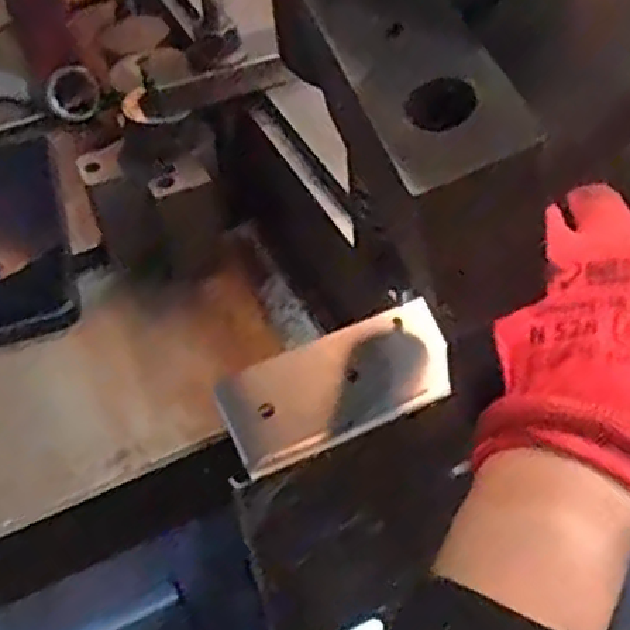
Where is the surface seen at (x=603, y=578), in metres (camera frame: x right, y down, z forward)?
(0.083, 0.076, 0.254)

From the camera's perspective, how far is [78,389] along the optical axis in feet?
1.436

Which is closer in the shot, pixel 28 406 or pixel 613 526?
pixel 613 526

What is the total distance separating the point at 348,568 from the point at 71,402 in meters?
0.164

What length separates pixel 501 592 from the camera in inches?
9.95

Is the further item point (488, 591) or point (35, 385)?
point (35, 385)

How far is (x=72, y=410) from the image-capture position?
0.430 meters

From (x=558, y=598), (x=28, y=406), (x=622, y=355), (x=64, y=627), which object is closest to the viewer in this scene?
(x=558, y=598)

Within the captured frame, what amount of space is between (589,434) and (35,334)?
1.003 feet

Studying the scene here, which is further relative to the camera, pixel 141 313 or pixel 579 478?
pixel 141 313

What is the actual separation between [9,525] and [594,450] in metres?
0.255

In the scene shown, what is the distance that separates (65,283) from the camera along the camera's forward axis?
1.582ft

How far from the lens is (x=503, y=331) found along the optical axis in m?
0.303

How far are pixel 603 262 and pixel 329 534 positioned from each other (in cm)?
15.1

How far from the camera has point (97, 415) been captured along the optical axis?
42.6 cm

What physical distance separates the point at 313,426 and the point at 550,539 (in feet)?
0.294

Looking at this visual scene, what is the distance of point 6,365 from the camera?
452 millimetres

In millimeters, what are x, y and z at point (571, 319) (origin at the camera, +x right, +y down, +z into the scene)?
(86, 1, 293)

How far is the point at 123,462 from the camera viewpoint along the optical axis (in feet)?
1.315

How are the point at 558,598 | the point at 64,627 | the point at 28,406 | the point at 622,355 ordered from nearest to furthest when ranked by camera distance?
1. the point at 558,598
2. the point at 622,355
3. the point at 28,406
4. the point at 64,627

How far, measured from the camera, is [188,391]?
0.427 m

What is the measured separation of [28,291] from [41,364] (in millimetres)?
53

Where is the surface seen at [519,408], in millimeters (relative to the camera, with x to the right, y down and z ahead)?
(66, 30, 282)
